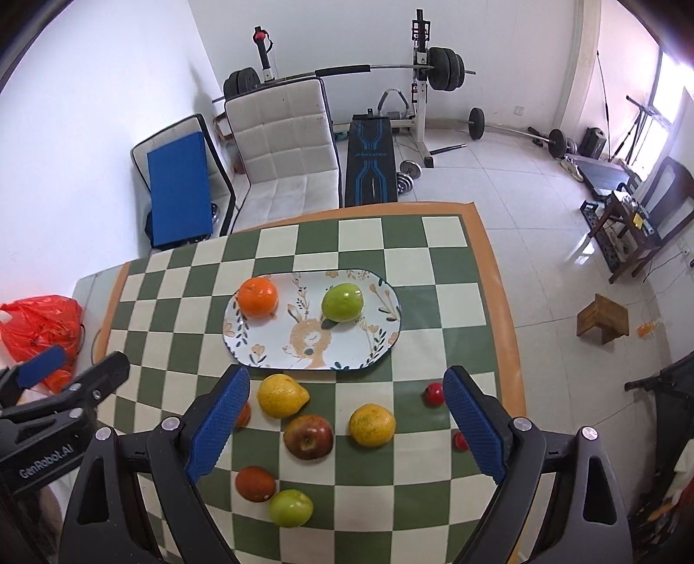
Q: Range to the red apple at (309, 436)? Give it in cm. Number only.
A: 29.1
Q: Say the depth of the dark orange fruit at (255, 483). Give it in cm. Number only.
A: 27.4
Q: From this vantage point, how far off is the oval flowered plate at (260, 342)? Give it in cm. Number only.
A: 40.3
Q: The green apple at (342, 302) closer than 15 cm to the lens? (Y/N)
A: N
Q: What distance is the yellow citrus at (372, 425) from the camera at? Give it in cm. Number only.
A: 29.2
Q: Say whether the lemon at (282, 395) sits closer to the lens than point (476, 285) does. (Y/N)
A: Y
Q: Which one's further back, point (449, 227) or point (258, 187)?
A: point (258, 187)
